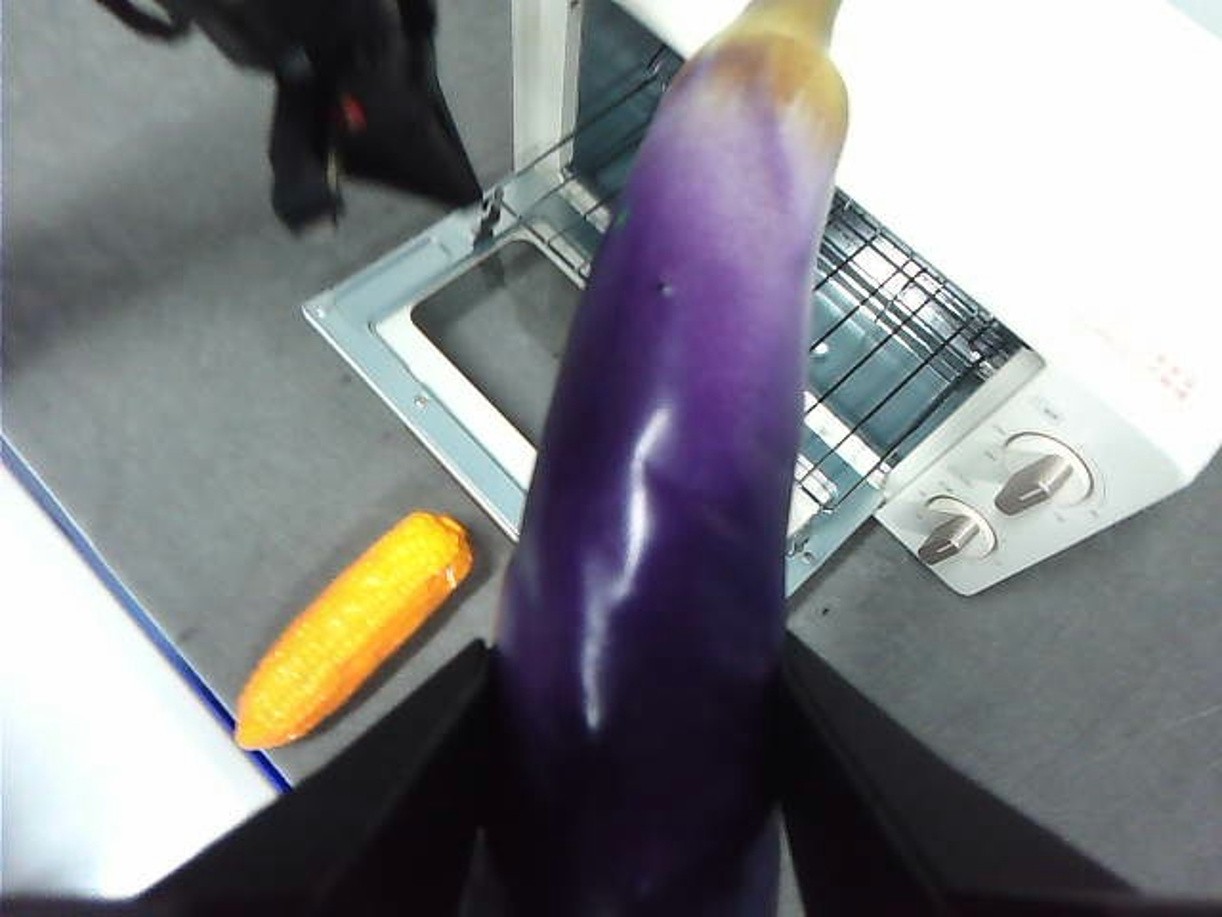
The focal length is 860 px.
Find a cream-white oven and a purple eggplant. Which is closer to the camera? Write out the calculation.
Cream-white oven: at (1070, 191), depth ≈ 34.6 cm
Purple eggplant: at (688, 423), depth ≈ 9.9 cm
Compare the depths: 9.9 < 34.6
Closer to the camera: purple eggplant
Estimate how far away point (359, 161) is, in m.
0.33
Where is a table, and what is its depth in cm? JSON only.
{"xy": [193, 383], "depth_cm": 48.3}
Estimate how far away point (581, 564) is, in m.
0.10
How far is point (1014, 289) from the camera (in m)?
0.32
